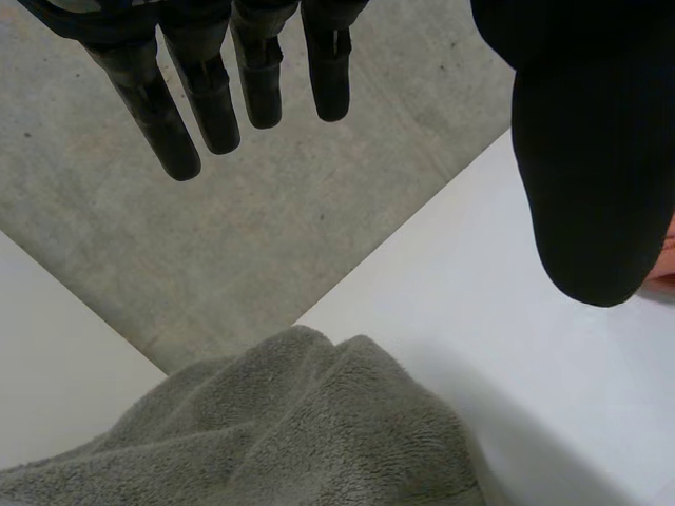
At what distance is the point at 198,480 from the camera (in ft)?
0.833

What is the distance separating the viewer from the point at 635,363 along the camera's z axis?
22.2 cm

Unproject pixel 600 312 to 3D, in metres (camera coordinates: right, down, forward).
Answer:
(0.169, 0.036, 0.265)

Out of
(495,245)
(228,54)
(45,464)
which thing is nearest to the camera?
(45,464)

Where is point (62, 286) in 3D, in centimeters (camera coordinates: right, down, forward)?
(-40.8, 4.4, 60.7)

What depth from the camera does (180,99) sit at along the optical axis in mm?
604

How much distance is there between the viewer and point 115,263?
0.630 m

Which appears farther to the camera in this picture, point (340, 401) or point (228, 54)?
point (228, 54)

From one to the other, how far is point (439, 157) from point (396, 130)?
88mm

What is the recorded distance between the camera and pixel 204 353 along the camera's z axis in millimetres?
680

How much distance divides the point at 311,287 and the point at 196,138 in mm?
293

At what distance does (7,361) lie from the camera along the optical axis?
1.614ft

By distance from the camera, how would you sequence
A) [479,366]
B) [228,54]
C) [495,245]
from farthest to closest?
[228,54] → [495,245] → [479,366]

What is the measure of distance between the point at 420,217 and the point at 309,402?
456mm

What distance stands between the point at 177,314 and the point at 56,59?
40.0 cm

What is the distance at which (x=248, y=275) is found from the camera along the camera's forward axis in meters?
0.671

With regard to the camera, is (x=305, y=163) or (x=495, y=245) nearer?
(x=495, y=245)

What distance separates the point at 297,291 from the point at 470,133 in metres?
0.395

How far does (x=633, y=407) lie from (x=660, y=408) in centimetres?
1.1

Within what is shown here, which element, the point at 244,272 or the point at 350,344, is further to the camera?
the point at 244,272

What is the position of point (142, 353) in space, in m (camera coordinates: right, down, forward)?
(-0.313, 0.156, 0.660)

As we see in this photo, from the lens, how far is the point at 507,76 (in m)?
0.693

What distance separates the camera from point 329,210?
67.6 centimetres
